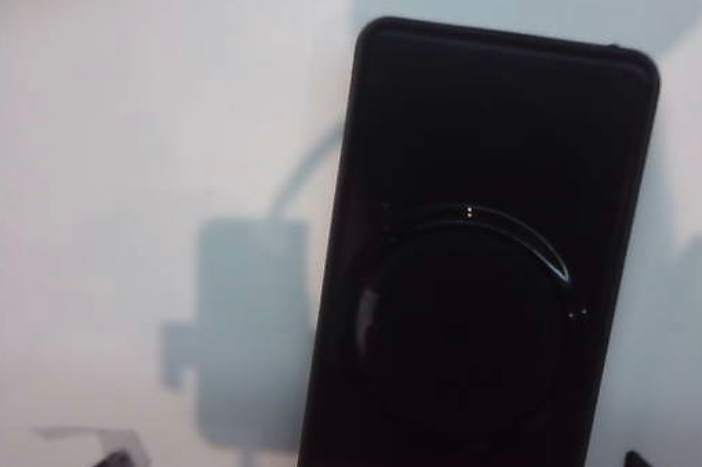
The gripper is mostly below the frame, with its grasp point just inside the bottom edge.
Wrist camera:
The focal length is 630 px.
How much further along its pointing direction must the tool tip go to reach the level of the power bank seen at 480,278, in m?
0.057 meters
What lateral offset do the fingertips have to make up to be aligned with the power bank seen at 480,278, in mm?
19 millimeters to the right
